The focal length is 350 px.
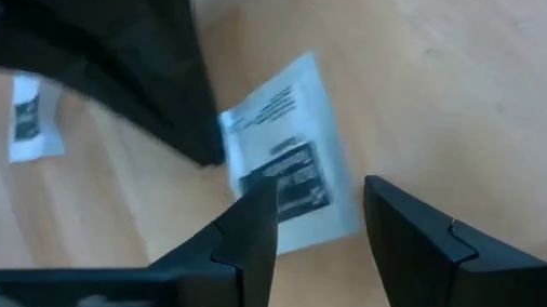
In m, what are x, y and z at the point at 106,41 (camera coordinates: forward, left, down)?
(0.105, 0.049, -0.033)

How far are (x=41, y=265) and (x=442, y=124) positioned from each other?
195mm

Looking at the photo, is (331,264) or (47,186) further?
(47,186)

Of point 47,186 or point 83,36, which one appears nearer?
point 83,36

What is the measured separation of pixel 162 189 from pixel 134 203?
0.017 m

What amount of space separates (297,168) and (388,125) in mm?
33

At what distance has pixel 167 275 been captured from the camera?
36 mm

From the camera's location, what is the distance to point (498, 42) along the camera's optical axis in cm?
9.4

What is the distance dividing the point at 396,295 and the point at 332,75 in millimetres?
70

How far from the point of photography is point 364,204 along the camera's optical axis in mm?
107

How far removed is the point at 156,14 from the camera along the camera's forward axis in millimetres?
103

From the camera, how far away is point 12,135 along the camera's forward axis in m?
0.197

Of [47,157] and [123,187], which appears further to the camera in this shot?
[47,157]

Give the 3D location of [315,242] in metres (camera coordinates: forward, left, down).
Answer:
(0.118, -0.014, 0.030)

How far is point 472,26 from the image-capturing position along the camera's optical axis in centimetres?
9.8

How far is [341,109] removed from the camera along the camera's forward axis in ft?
0.378

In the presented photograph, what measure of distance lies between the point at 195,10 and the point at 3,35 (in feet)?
0.224

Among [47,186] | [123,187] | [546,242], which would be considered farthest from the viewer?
[47,186]

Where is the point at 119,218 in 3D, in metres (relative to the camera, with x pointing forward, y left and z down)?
(0.160, 0.067, 0.029)

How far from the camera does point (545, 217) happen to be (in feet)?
0.292

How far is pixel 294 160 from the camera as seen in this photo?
0.120m

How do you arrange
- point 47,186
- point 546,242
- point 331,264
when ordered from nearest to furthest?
point 546,242 → point 331,264 → point 47,186
